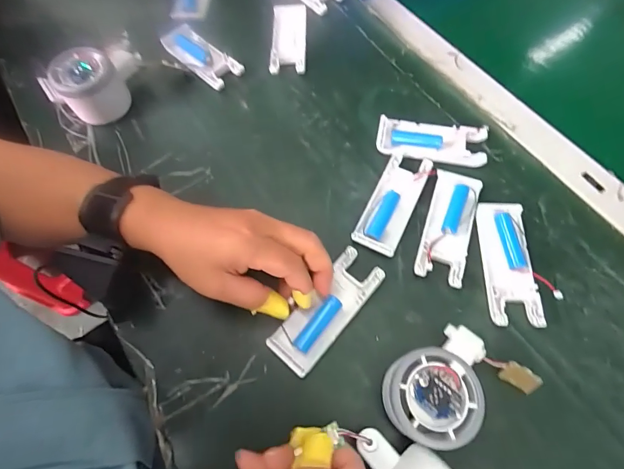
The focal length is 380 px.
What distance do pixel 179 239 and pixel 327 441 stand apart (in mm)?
168

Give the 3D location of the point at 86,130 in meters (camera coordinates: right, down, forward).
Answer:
(-0.241, -0.112, 0.402)

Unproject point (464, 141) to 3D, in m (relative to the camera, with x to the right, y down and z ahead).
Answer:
(0.153, -0.094, 0.369)

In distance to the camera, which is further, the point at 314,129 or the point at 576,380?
the point at 314,129

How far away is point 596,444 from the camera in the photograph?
0.274m

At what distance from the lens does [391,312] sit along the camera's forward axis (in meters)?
0.319

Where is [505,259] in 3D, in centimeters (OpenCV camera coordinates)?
(16.8, 2.1, 32.4)

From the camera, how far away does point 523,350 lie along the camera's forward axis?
30.1 centimetres

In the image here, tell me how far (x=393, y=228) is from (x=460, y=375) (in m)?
0.136

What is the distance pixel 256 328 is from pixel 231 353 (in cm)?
2.7

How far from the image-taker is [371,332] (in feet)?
1.032

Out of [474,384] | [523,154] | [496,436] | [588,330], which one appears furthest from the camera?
[523,154]

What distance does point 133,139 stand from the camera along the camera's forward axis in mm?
397

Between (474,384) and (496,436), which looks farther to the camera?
(496,436)

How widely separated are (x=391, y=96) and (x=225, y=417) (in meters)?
0.346

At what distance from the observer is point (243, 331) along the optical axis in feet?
1.043

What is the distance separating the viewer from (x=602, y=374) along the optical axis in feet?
0.963

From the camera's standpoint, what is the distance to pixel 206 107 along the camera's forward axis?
1.343ft

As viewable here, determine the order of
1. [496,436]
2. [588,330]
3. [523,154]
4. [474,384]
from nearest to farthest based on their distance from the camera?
[474,384], [496,436], [588,330], [523,154]

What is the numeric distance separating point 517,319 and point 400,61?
29.5 centimetres

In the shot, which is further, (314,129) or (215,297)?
(314,129)

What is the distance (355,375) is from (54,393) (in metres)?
0.210

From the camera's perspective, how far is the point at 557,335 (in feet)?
0.998
